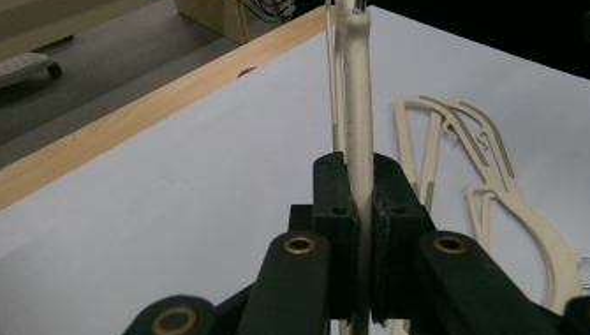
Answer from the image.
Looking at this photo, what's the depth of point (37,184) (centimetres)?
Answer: 44.1
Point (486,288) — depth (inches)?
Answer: 2.3
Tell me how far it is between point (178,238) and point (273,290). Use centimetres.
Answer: 30.8
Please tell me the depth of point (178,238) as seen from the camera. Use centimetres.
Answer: 34.9
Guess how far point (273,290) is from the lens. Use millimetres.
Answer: 61
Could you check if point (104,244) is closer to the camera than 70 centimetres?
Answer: yes
